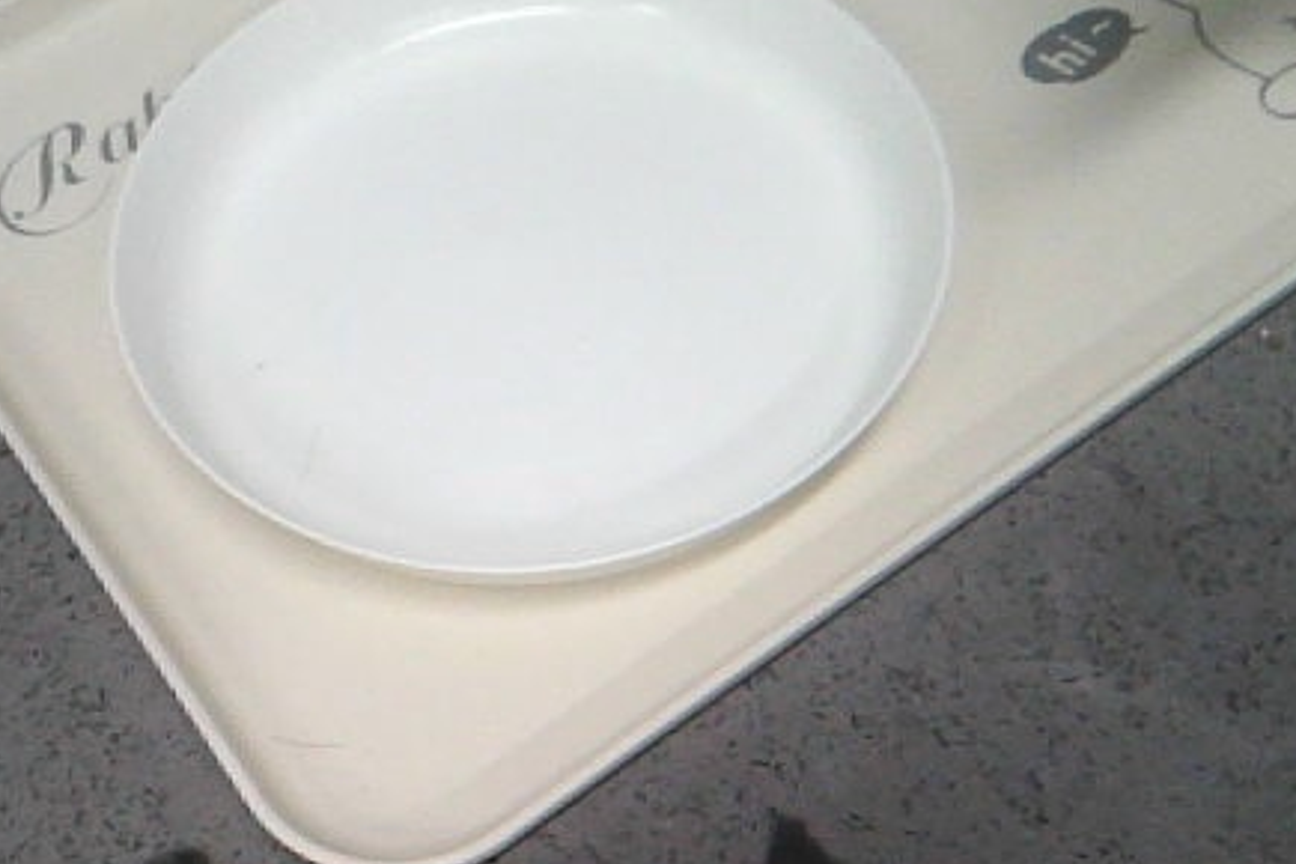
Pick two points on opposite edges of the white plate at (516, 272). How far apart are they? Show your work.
True size ≈ 17.9 cm
Edges: (114, 277), (945, 277)
Apparent size = 945 − 114 = 831 px
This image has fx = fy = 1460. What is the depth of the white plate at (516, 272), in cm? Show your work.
Depth = focal length × true size ÷ apparent size = 1460 × 17.9 ÷ 831 = 31.4 cm
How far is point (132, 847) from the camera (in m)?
0.281
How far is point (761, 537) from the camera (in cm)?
29.7
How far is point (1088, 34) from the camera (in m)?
0.352
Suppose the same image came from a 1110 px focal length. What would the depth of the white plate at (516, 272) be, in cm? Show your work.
Depth = focal length × true size ÷ apparent size = 1110 × 17.9 ÷ 831 = 23.9 cm
